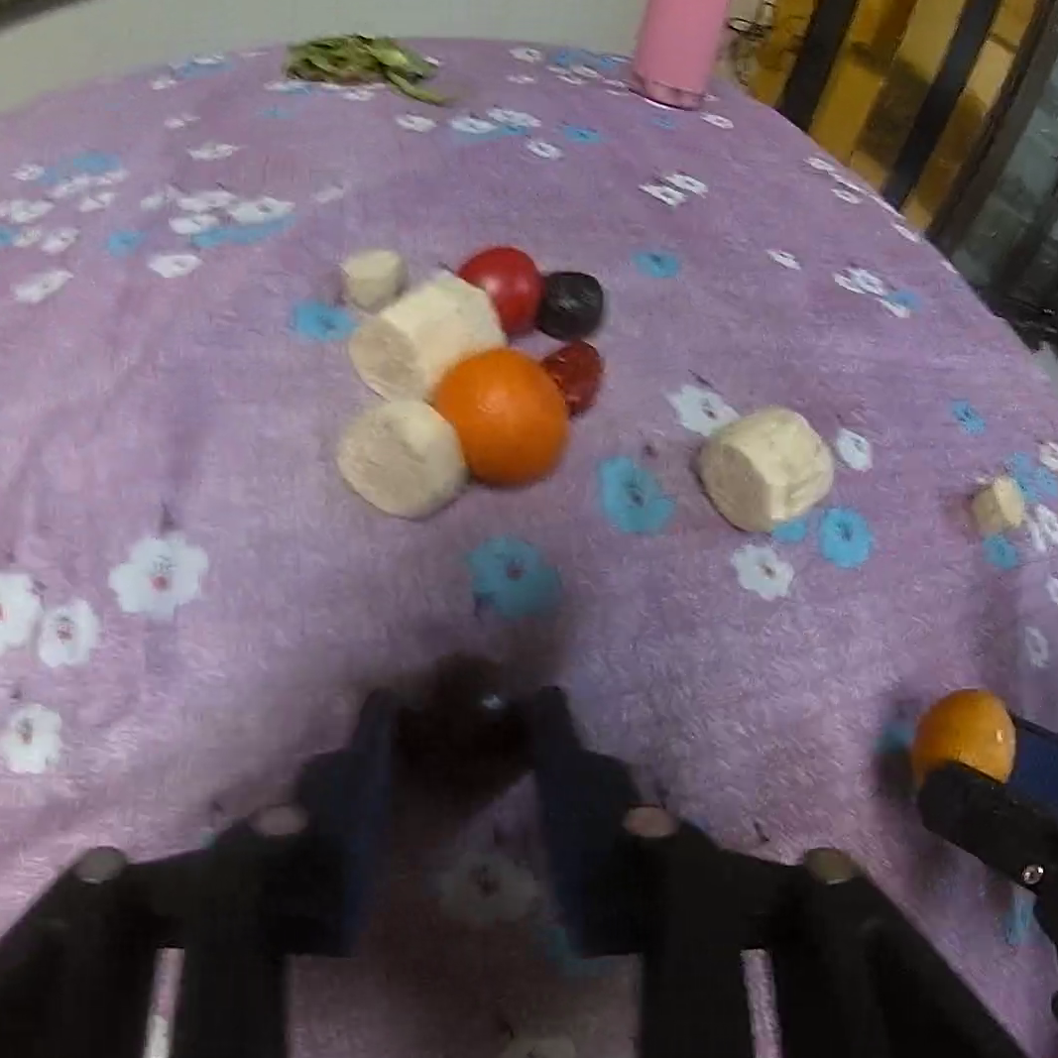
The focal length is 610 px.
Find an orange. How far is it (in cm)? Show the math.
Position in the image: (506, 409)
Edge pixels: (473, 355), (540, 477)
Size in pixels = √((540 − 473)² + (477 − 355)²) = 139 px
True size ≈ 3.4 cm
Depth = focal length × true size / size in pixels = 610 × 3.4 / 139 = 14.9 cm
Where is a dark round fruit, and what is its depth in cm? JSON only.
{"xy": [571, 296], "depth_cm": 18.3}
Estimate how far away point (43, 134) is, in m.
0.281
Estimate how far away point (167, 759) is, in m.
0.117
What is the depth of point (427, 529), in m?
0.152
